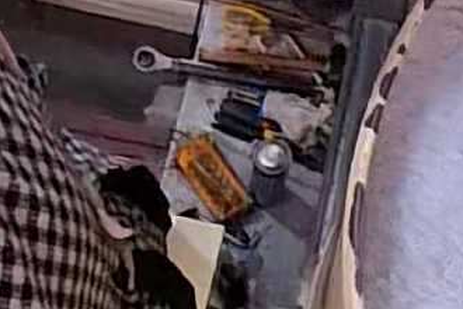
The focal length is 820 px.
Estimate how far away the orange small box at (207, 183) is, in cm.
153.0
